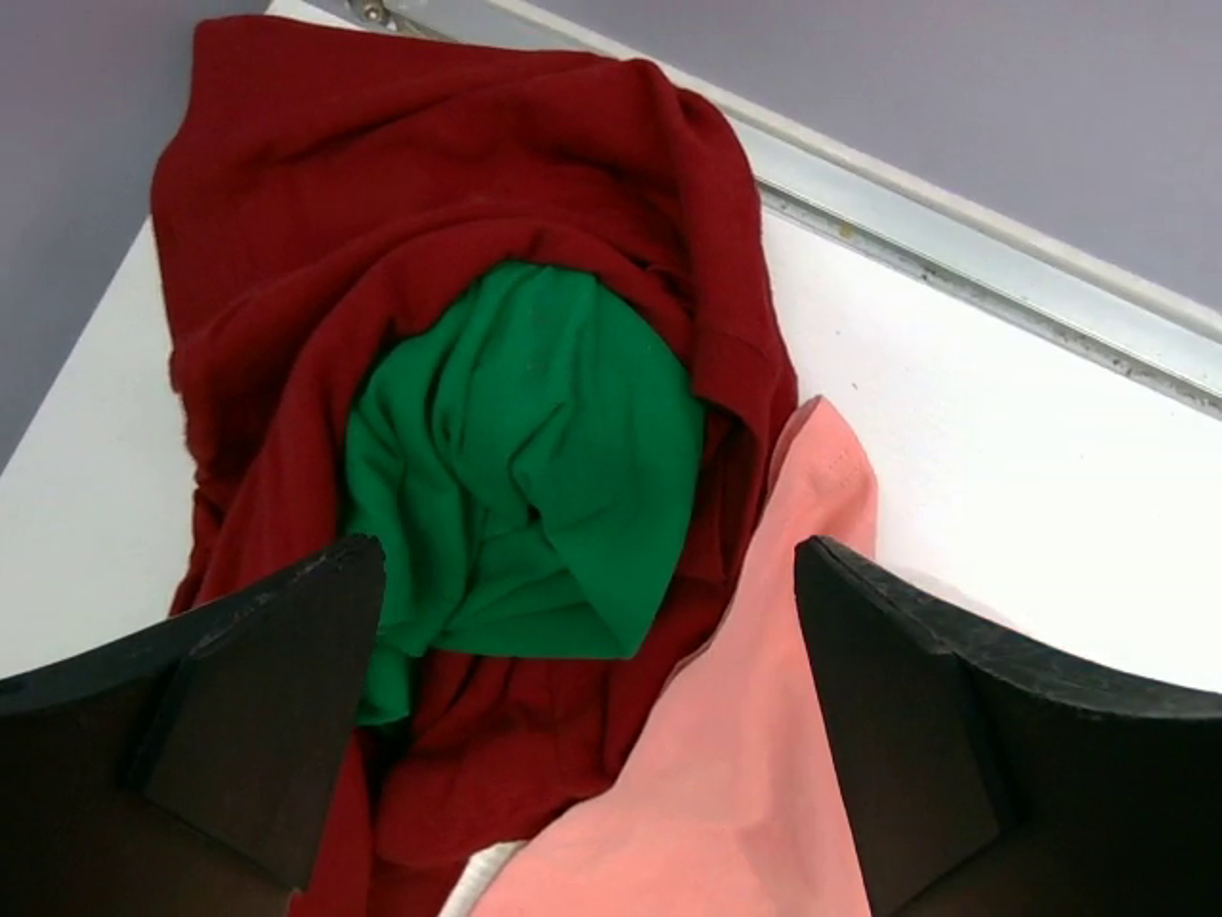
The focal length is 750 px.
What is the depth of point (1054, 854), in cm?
6.6
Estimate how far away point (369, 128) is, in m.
0.300
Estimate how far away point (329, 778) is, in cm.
12.4
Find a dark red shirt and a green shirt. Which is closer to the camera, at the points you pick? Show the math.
Dark red shirt: pixel (382, 191), depth ~ 29.9 cm
Green shirt: pixel (526, 459), depth ~ 19.4 cm
Depths: 19.4 < 29.9
Answer: green shirt
